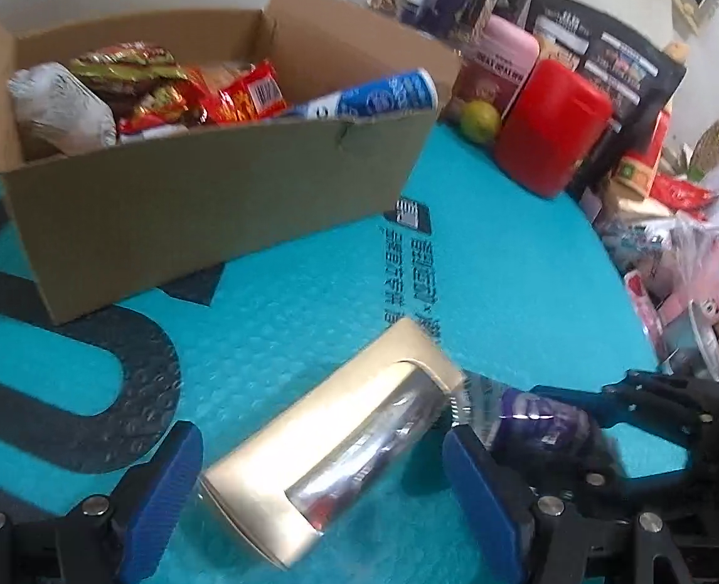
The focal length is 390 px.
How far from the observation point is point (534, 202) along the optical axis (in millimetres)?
398

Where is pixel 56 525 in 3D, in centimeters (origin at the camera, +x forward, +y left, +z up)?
(5.0, 6.2, -4.8)

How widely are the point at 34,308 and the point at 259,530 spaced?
15.1cm

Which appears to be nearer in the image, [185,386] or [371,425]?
[371,425]

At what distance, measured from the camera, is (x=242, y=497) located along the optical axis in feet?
0.30

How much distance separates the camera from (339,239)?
23.7cm

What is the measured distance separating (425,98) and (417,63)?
1.72 inches

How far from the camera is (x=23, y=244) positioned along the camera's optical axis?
0.10 m

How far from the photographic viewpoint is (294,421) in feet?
0.36

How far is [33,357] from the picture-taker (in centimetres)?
12.4

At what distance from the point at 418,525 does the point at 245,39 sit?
16.21 inches

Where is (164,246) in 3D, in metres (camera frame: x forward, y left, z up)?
(0.153, 0.085, 0.021)

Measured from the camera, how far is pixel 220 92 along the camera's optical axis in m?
0.22

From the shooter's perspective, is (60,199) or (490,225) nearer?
(60,199)

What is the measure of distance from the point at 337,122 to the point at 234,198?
0.06 m

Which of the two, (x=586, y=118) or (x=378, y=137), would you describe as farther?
(x=586, y=118)

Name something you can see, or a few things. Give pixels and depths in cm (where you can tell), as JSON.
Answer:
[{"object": "red canister", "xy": [550, 125], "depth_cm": 35.4}, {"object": "teal mat", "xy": [509, 301], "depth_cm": 26.1}, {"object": "open cardboard box", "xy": [208, 201], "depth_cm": 14.9}, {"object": "gold window box", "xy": [321, 451]}]

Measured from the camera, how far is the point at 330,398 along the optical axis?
119mm
